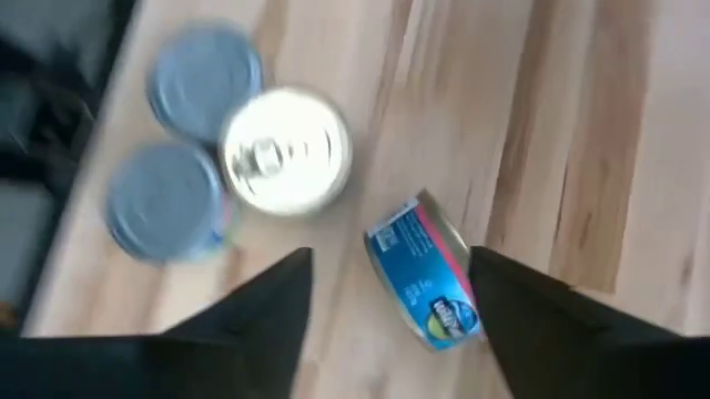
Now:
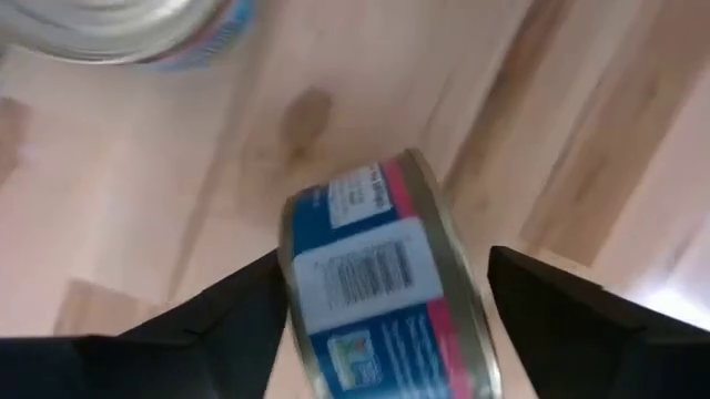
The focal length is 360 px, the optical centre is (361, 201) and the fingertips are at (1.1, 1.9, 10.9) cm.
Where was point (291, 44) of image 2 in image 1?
[375, 190]
